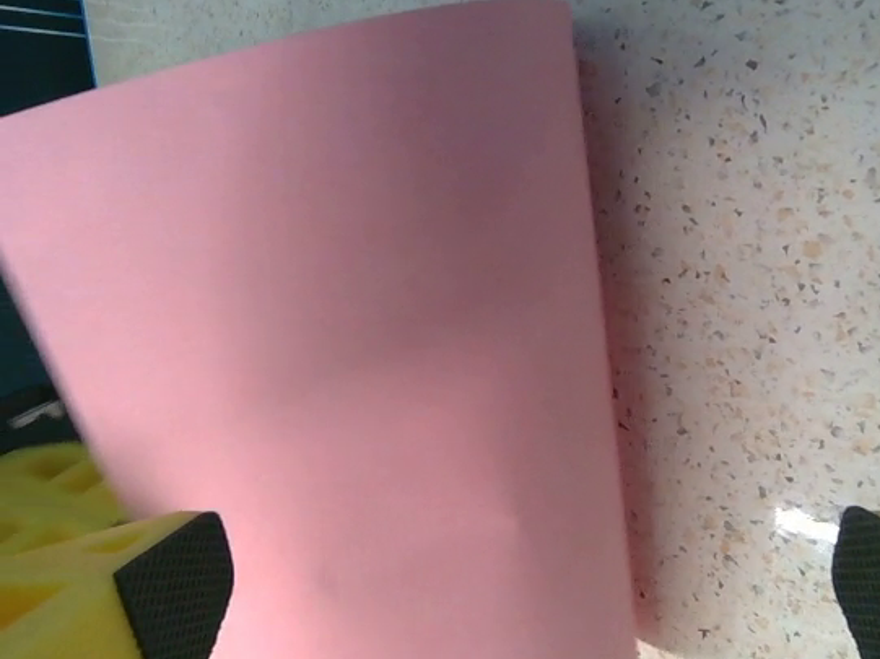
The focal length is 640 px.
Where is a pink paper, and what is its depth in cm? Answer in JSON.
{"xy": [301, 257], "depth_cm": 11.5}
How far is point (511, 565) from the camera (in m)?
0.15
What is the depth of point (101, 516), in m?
0.14
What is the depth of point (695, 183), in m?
0.16
